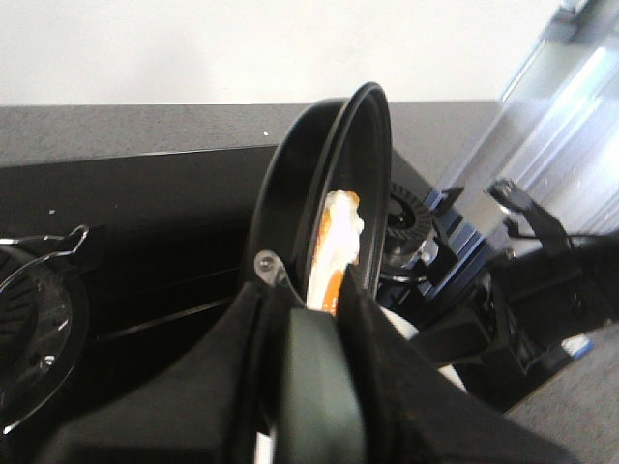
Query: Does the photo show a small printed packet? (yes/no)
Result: no
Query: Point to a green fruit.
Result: not in view
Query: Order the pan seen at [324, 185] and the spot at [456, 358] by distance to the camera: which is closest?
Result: the pan seen at [324, 185]
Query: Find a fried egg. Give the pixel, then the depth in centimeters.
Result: [338, 247], 19.8 cm
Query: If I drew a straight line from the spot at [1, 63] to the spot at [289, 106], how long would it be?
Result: 38.6 cm
